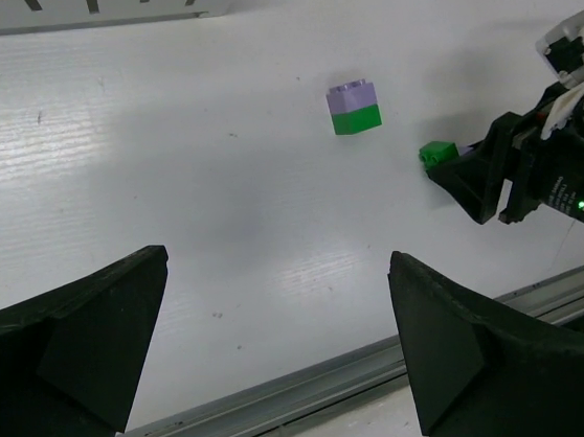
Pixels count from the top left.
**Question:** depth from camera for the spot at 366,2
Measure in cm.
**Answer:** about 37 cm

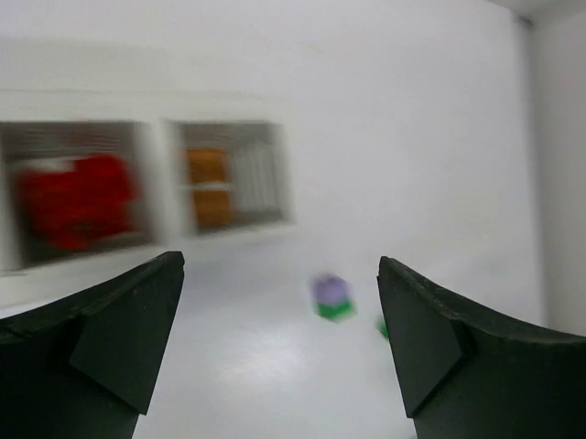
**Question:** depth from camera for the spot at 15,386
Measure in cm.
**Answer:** about 6 cm

